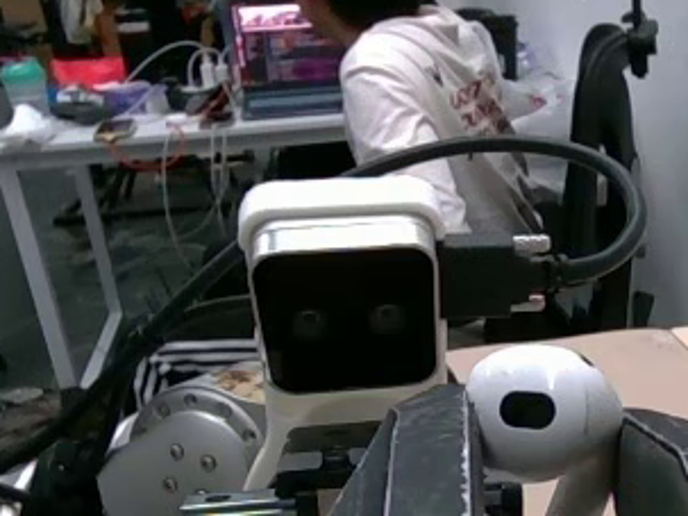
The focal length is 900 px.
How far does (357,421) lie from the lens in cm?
20.8

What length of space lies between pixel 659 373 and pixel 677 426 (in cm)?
61.6

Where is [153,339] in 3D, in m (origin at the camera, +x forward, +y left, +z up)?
(0.280, 0.056, -0.025)

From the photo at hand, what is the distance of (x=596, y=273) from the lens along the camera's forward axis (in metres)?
0.218

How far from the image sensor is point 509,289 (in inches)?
8.30

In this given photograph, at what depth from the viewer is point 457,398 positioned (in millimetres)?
89

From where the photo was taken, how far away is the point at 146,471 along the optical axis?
299mm

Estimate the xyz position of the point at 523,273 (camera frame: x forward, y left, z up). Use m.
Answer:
(0.210, -0.042, -0.004)

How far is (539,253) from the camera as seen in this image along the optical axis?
0.214m

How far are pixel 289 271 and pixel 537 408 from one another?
3.91 inches

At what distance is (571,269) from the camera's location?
21.5 cm

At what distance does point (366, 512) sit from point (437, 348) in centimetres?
13.2

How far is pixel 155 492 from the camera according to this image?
0.986ft

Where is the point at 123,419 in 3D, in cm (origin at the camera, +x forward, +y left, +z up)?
(30.9, 7.3, -5.5)

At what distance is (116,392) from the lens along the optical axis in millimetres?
300
